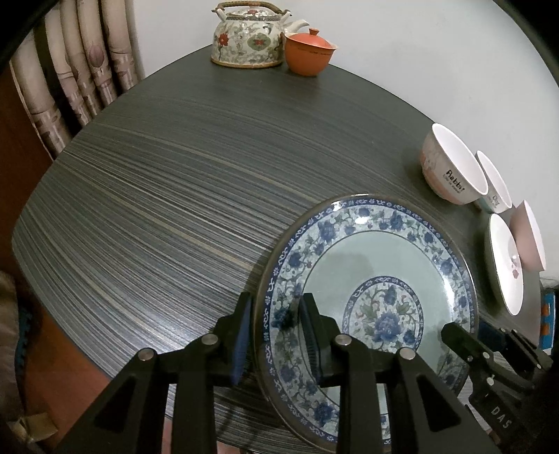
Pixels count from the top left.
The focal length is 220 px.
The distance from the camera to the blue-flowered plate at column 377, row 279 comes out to fifteen centimetres.
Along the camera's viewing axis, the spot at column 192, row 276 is fourteen centimetres out.
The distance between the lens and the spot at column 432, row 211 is twenty centimetres.
